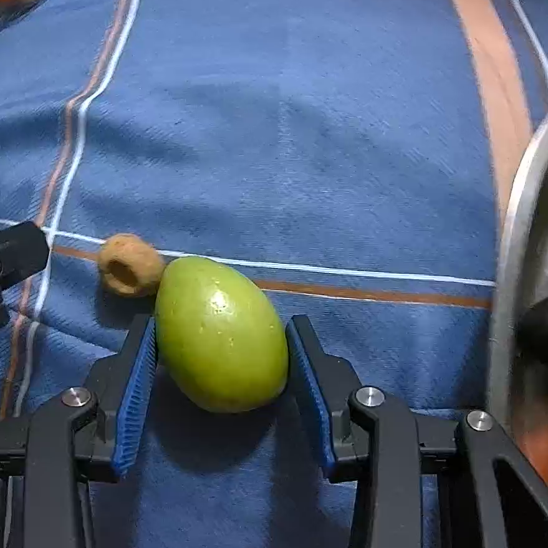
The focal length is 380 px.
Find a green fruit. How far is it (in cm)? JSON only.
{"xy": [221, 340], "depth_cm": 10.0}
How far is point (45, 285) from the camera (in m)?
0.16
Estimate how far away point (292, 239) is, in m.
0.14
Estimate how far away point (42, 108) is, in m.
0.19
